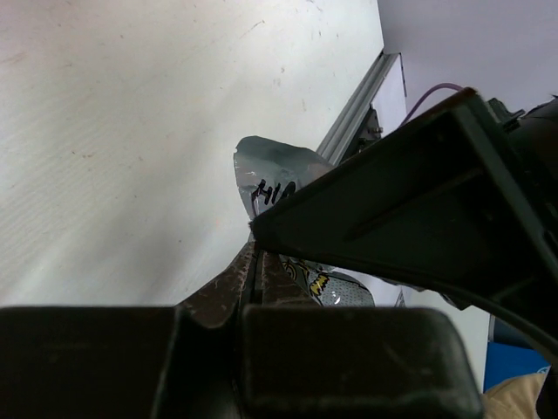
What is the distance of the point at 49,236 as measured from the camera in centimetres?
17.6

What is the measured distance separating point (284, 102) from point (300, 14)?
0.102 meters

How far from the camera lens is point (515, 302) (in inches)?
4.34

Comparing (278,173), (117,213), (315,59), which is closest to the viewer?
(278,173)

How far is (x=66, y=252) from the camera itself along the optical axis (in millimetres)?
183

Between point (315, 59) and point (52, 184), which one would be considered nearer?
point (52, 184)

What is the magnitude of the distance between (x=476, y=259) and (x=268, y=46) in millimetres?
276

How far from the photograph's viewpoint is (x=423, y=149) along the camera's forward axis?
11.4 cm

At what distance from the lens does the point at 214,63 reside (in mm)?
264

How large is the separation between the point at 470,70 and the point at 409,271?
2.171ft

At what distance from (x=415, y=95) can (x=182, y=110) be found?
0.608 meters

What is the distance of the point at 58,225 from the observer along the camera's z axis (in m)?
0.179

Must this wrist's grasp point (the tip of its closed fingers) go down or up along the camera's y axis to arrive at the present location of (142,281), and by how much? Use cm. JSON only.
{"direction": "down", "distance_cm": 2.8}

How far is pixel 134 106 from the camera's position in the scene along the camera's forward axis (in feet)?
0.692

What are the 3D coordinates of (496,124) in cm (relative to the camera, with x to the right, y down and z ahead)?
(6.7, -2.6, 10.1)

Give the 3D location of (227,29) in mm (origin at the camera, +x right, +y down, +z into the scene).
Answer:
(-36, -147, 273)

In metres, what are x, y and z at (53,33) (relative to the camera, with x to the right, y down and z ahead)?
(-0.110, -0.090, 0.171)

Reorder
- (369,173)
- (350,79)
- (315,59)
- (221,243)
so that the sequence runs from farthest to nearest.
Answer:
(350,79) → (315,59) → (221,243) → (369,173)

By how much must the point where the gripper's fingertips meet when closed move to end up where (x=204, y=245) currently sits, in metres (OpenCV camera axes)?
(-0.048, 0.009, 0.120)

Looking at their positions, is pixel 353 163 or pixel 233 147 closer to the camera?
pixel 353 163

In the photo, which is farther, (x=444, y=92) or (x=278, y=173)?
(x=444, y=92)

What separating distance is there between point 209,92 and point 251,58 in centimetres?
6.6

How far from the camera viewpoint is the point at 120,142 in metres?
0.205

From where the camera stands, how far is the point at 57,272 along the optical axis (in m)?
0.180

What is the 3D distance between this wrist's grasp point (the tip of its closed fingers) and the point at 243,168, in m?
0.037

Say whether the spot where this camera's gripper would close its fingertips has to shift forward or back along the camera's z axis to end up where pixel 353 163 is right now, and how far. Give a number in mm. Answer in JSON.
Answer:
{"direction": "back", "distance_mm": 30}
